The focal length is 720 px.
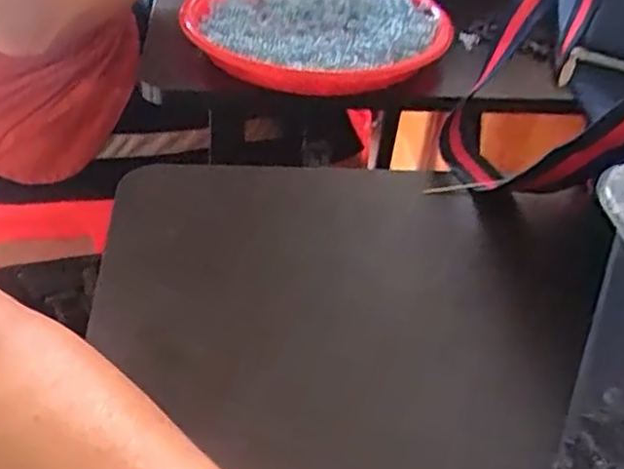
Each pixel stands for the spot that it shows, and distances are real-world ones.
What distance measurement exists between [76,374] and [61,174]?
0.61 meters

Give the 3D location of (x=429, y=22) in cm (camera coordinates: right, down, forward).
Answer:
(10.9, -19.8, 69.0)

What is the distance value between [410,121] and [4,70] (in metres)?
0.45

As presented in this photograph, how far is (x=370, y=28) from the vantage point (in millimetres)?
684

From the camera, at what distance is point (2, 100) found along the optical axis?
2.596ft

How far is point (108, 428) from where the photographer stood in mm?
266

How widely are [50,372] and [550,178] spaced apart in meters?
0.32

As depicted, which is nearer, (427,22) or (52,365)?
(52,365)

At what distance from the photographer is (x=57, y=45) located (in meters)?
0.76

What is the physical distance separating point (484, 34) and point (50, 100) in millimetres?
477

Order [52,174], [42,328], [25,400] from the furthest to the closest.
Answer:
1. [52,174]
2. [42,328]
3. [25,400]

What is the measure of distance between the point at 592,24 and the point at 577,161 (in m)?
0.09

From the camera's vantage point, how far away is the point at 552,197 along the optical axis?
50.9 cm

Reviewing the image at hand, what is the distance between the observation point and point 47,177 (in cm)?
84.9

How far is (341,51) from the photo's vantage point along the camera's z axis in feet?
2.14

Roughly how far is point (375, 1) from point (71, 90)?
1.153 ft

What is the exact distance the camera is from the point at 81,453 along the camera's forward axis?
259mm

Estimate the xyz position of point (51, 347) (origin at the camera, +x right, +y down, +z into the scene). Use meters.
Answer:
(-0.114, 0.050, 0.305)

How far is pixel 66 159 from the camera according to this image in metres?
0.84

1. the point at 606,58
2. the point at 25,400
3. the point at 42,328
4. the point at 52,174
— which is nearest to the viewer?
the point at 25,400

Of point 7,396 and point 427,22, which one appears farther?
point 427,22

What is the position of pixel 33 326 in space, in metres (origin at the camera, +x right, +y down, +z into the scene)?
(-0.127, 0.042, 0.318)

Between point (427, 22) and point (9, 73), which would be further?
point (9, 73)
